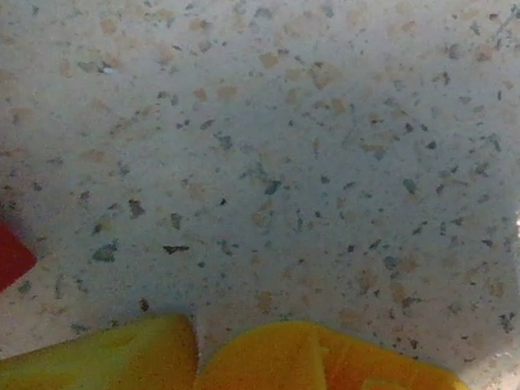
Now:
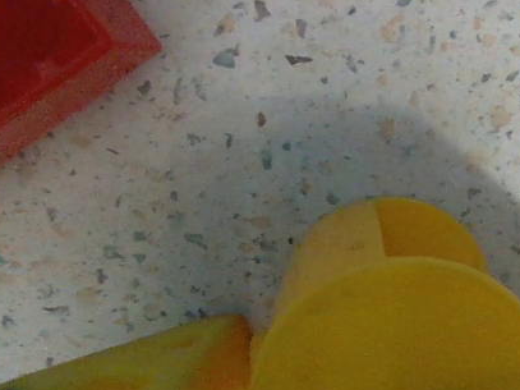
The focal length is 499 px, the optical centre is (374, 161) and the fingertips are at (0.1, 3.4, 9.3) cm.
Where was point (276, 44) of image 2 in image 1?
[153, 237]
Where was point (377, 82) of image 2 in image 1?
[252, 261]
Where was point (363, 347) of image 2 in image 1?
out of view
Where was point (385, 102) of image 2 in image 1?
[260, 278]
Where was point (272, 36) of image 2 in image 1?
[149, 230]
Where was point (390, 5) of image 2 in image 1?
[258, 194]
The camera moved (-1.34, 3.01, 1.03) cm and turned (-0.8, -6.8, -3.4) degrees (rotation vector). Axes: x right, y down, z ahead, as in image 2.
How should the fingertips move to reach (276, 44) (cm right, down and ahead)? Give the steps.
In image 1: (153, 237)
Lens distortion: small
Without the rotation = (153, 237) rotated by (0.8, 6.8, 3.4) degrees = (217, 216)
Disparity in y = 216 − 44 = 172 px
Pixels from centre = 216 − 161 = 55 px
Depth = (focal length × move down − pixels from centre × move ahead) / disparity = (499 × 3.01 − 55 × 1.03) / 172 = (1501.99 − 56.65) / 172 = 1445.34 / 172 = 8.4 cm
Right of the camera = (x − centre x) × depth / focal length = (276 − 374) × 8.4 / 499 = -1.6 cm
Down from the camera = (y − centre y) × depth / focal length = (44 − 161) × 8.4 / 499 = -2.0 cm
From the fingertips = (right, down, depth) − fingertips = (-1.6, -2.0, 8.4) − (0.1, 3.4, 9.3) = (-1.7, -5.4, -0.9) cm
Would closing now pinch that exact spot? no
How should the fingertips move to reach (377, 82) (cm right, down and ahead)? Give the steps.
In image 1: (252, 261)
Lens distortion: small
Without the rotation = (252, 261) rotated by (0.8, 6.8, 3.4) degrees = (308, 246)
Disparity in y = 246 − 82 = 164 px
Pixels from centre = 246 − 161 = 85 px
Depth = (focal length × move down − pixels from centre × move ahead) / disparity = (499 × 3.01 − 85 × 1.03) / 164 = (1501.99 − 87.55) / 164 = 1414.44 / 164 = 8.6 cm
Right of the camera = (x − centre x) × depth / focal length = (377 − 374) × 8.6 / 499 = 0.1 cm
Down from the camera = (y − centre y) × depth / focal length = (82 − 161) × 8.6 / 499 = -1.4 cm
From the fingertips = (right, down, depth) − fingertips = (0.1, -1.4, 8.6) − (0.1, 3.4, 9.3) = (0.0, -4.8, -0.7) cm
Would closing now pinch that exact spot? no
